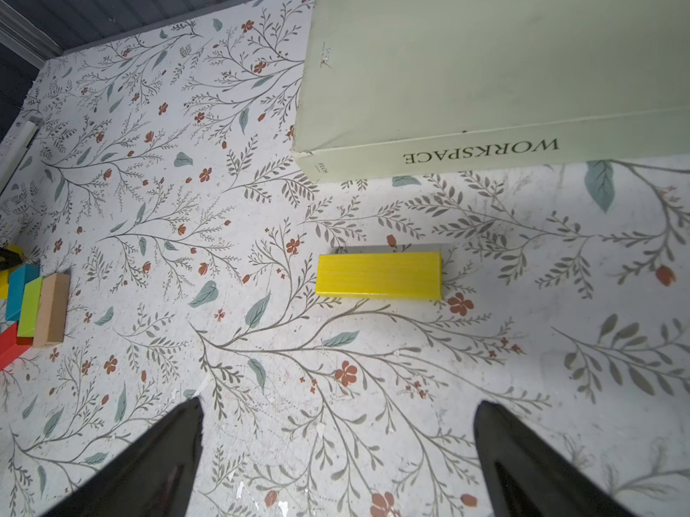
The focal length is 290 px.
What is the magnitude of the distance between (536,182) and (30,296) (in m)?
0.526

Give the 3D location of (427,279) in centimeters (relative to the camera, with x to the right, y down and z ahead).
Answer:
(5.4, 1.3, 19.2)

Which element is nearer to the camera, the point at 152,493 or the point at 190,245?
the point at 152,493

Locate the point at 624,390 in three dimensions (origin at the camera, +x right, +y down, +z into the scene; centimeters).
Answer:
(14.9, 6.6, 15.7)

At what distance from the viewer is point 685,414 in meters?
0.148

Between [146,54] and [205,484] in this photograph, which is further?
[146,54]

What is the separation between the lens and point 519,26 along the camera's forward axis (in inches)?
7.41

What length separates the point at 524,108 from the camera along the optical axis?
174mm

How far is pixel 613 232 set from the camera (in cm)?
17.7

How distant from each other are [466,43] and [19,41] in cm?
81.3

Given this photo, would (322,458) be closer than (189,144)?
Yes

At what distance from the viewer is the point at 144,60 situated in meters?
0.422

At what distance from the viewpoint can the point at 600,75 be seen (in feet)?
0.538

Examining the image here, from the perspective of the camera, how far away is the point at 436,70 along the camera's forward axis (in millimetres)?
201

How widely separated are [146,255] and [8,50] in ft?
1.916

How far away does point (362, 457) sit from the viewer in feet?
0.622

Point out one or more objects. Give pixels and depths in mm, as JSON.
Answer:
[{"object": "pale book", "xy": [478, 66], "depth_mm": 191}, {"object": "lone yellow brick", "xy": [379, 275], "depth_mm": 204}]

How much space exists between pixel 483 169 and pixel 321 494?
0.237 meters
